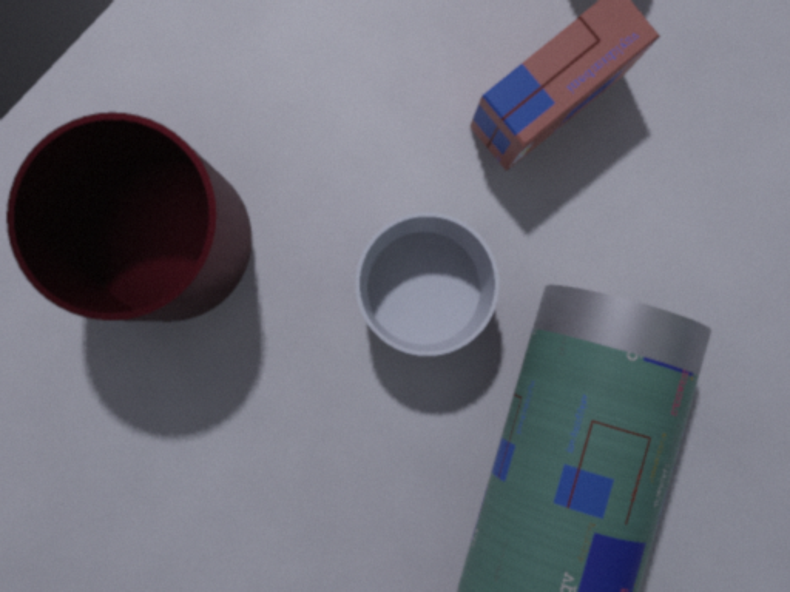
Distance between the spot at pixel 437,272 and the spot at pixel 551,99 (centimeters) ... 7cm
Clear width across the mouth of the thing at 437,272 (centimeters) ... 4cm
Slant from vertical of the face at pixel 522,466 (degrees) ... 37°
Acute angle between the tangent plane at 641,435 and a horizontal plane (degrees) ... 16°
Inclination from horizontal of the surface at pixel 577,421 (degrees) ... 25°
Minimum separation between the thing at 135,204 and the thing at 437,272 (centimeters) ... 4cm
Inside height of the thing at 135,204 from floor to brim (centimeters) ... 6cm
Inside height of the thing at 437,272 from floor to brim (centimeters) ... 3cm
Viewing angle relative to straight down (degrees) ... 2°
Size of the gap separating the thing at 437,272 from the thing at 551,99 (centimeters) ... 3cm
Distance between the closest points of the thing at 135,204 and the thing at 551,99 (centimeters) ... 9cm
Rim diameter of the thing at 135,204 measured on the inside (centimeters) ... 6cm
